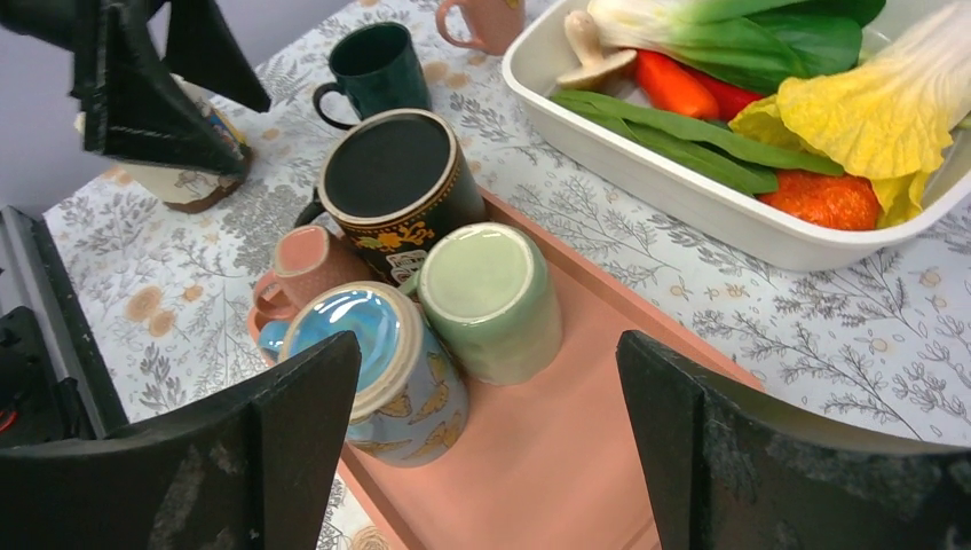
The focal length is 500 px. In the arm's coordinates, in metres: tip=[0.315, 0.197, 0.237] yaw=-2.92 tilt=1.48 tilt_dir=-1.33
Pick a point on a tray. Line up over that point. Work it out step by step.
Tray: pixel (534, 486)
Where the gripper would land: (553, 489)
Offset right in the image ≈ -0.013 m
Offset up in the image ≈ 0.003 m
Image right, in the arm's axes = (cos(yaw), sin(yaw)) = (cos(-2.92), sin(-2.92)) = (-0.976, -0.220)
Image up, in the arm's axes = (-sin(yaw), cos(yaw)) = (0.220, -0.976)
Move = offset right * image right + offset up * image up = -0.013 * (-0.976, -0.220) + 0.003 * (0.220, -0.976) = (0.013, 0.000) m
Target = tip + move = (0.315, 0.197) + (0.013, 0.000) = (0.328, 0.197) m
Distance to move = sqrt(0.013^2 + 0.000^2) = 0.013 m
Lined up before moving (within 0.02 m)? 0.013 < 0.02, so yes
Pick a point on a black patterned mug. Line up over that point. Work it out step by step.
Black patterned mug: pixel (395, 189)
Where the gripper would land: (553, 489)
Offset right in the image ≈ -0.080 m
Offset up in the image ≈ 0.164 m
Image right, in the arm's axes = (cos(yaw), sin(yaw)) = (cos(-2.92), sin(-2.92)) = (-0.976, -0.220)
Image up, in the arm's axes = (-sin(yaw), cos(yaw)) = (0.220, -0.976)
Move = offset right * image right + offset up * image up = -0.080 * (-0.976, -0.220) + 0.164 * (0.220, -0.976) = (0.114, -0.142) m
Target = tip + move = (0.315, 0.197) + (0.114, -0.142) = (0.429, 0.055) m
Distance to move = sqrt(0.114^2 + (-0.142)^2) = 0.182 m
Lined up before moving (within 0.02 m)? 0.182 >= 0.02, so no
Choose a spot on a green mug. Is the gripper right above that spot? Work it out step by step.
Green mug: pixel (480, 283)
Where the gripper would land: (553, 489)
Offset right in the image ≈ -0.029 m
Offset up in the image ≈ 0.100 m
Image right, in the arm's axes = (cos(yaw), sin(yaw)) = (cos(-2.92), sin(-2.92)) = (-0.976, -0.220)
Image up, in the arm's axes = (-sin(yaw), cos(yaw)) = (0.220, -0.976)
Move = offset right * image right + offset up * image up = -0.029 * (-0.976, -0.220) + 0.100 * (0.220, -0.976) = (0.050, -0.091) m
Target = tip + move = (0.315, 0.197) + (0.050, -0.091) = (0.365, 0.106) m
Distance to move = sqrt(0.050^2 + (-0.091)^2) = 0.104 m
Lined up (within 0.02 m)? 0.104 >= 0.02, so no
